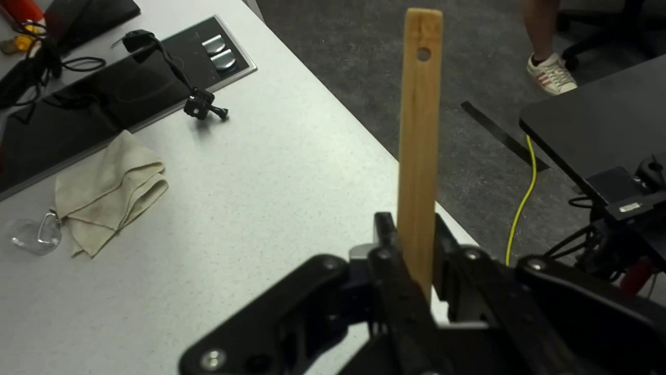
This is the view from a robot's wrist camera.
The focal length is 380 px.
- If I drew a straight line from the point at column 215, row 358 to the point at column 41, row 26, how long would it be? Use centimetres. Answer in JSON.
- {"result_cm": 136.3}
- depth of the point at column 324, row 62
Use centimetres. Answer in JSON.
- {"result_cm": 225.8}
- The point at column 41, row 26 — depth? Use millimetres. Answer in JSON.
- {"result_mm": 1074}
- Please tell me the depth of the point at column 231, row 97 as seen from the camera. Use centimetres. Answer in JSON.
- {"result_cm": 63.1}
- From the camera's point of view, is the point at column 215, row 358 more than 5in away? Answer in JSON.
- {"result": false}
